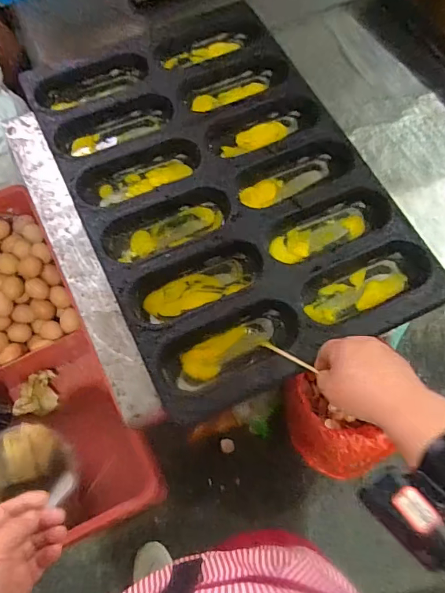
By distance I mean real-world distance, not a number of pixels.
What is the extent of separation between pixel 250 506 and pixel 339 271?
0.851 m

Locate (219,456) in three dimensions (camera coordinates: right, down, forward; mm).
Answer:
(-8, 444, 1249)

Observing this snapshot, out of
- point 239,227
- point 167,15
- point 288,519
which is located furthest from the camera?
point 288,519

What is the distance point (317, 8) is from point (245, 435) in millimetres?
993

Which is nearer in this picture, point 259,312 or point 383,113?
point 259,312

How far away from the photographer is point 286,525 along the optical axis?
3.926ft

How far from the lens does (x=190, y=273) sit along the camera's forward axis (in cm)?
63.0

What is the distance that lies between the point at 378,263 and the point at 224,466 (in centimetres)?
81.5

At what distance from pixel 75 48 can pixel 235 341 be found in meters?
0.602

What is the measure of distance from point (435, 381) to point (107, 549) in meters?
1.022

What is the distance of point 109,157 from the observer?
673 mm

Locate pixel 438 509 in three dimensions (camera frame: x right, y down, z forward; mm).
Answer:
(154, 152, 325)

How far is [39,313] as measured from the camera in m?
0.919

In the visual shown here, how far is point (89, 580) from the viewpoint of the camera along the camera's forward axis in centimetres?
110.8

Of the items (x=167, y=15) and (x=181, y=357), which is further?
(x=167, y=15)

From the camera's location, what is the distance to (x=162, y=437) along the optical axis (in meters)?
1.232

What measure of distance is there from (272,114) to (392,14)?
0.402 metres

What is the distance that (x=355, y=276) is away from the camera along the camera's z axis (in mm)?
638

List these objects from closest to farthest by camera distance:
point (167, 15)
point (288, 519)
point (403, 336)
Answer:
1. point (167, 15)
2. point (288, 519)
3. point (403, 336)

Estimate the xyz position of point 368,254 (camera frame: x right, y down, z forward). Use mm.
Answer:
(196, -56, 628)

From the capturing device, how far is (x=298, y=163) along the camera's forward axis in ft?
2.292

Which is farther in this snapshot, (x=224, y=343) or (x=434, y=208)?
(x=434, y=208)

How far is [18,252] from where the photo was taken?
3.032 feet
